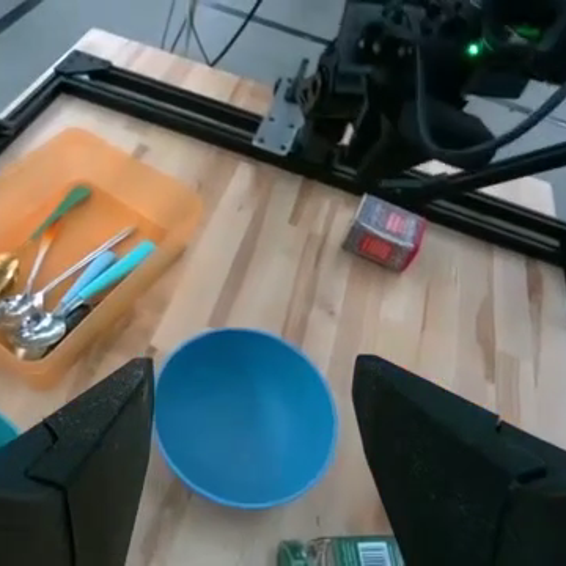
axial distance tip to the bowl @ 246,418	11.7 in.
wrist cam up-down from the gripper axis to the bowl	Down: 8.4 in.
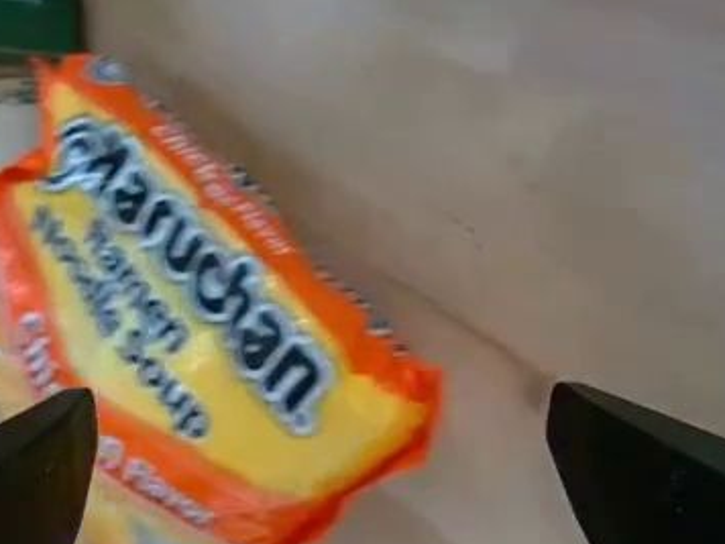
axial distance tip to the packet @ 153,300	1.5 in.
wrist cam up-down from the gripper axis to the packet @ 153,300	Up: 0.3 in.
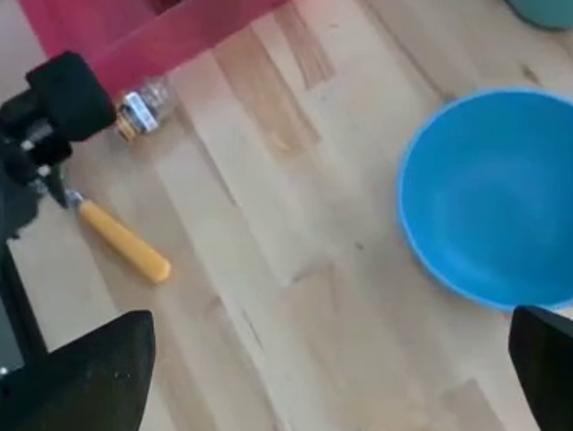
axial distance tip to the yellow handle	11.8 in.
